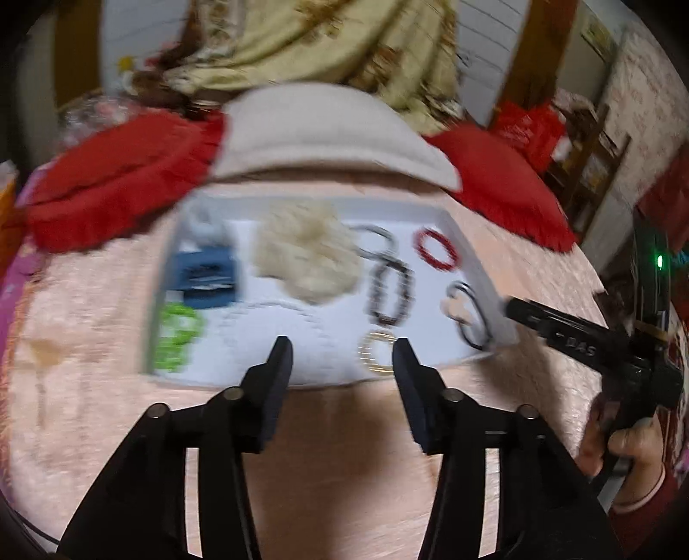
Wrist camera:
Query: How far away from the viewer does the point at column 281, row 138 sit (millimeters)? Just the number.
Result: 315
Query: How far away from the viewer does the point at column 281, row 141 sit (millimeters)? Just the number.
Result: 316
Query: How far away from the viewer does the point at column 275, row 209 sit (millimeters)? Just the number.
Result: 268
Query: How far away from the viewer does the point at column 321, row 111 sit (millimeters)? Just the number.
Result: 329
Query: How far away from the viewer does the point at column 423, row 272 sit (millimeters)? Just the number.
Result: 295
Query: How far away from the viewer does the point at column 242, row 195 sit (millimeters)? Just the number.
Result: 280
